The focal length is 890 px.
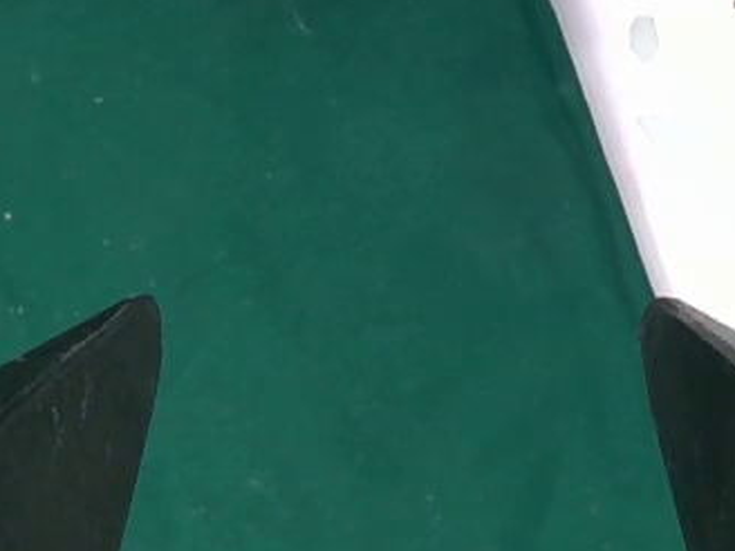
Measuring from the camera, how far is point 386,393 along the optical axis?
10.90 inches

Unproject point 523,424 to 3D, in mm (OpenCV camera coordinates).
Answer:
(49, 46, 278)

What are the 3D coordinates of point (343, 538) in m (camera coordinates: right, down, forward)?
(-0.008, 0.093, 0.319)

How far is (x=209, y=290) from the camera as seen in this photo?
0.261 meters

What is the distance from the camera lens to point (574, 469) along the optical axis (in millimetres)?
288

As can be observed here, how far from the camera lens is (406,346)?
26.5 centimetres

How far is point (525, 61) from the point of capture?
20.8 cm

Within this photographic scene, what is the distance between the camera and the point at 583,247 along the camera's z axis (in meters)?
0.237

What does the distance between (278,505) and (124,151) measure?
5.49 inches

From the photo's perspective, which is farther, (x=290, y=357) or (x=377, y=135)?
(x=290, y=357)

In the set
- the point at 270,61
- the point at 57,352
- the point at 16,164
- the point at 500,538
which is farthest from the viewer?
the point at 500,538

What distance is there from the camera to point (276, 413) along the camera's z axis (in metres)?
0.287

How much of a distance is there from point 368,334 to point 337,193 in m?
0.049

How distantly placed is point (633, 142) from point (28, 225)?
17.0 centimetres

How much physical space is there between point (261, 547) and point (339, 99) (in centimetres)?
18.1

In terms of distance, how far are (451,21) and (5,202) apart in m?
0.137

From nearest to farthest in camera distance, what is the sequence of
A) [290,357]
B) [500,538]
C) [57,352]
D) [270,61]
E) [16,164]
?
[57,352]
[270,61]
[16,164]
[290,357]
[500,538]

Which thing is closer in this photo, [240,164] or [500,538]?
[240,164]

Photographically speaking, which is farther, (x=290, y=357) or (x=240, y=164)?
(x=290, y=357)

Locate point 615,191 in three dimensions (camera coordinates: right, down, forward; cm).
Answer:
(6.5, -2.2, 22.7)

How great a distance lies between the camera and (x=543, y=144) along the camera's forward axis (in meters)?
0.221

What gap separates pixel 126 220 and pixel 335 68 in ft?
0.255

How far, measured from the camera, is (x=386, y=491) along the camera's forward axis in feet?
0.993
